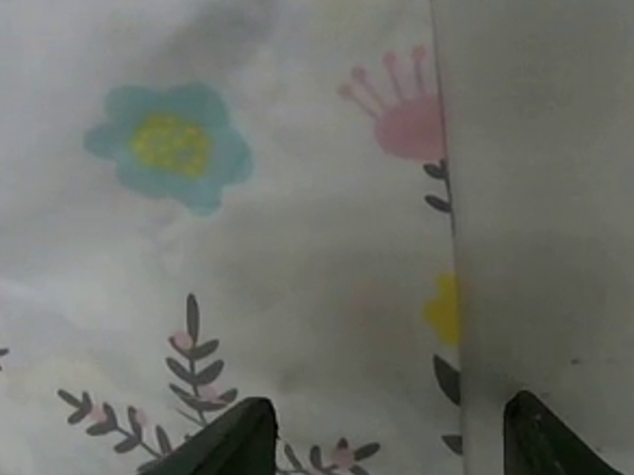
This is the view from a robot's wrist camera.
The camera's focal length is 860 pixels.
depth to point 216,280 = 15.2 cm
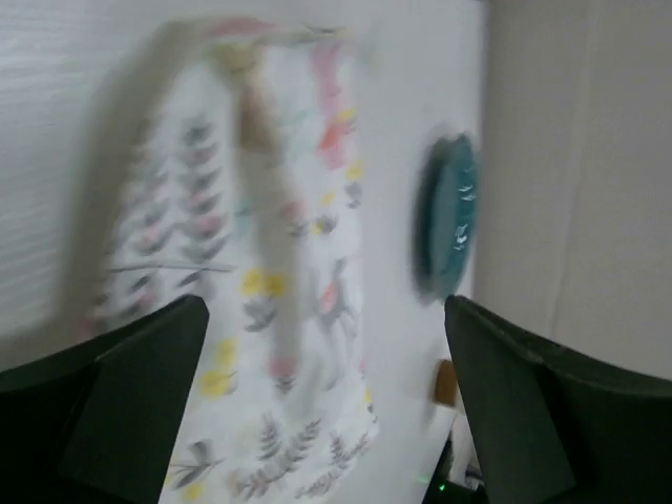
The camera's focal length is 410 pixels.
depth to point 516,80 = 65.4 cm
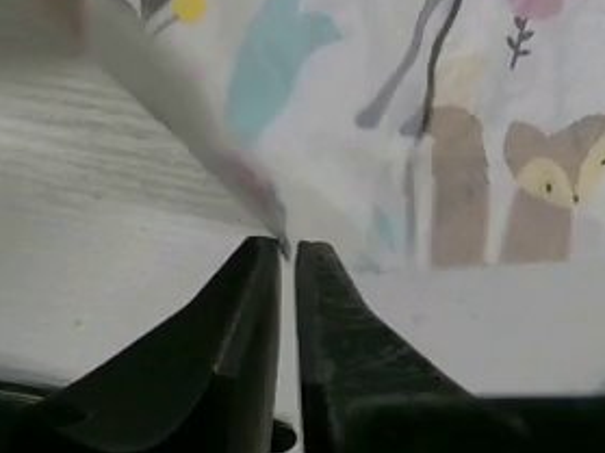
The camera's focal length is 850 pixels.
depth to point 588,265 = 28.6 cm
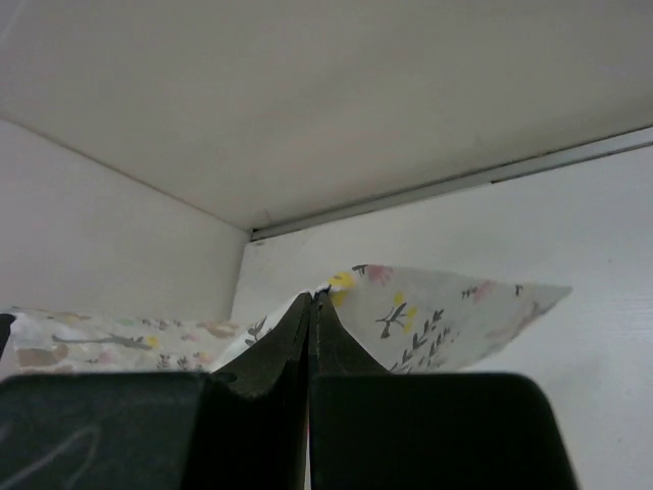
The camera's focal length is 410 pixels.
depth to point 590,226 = 50.4 cm
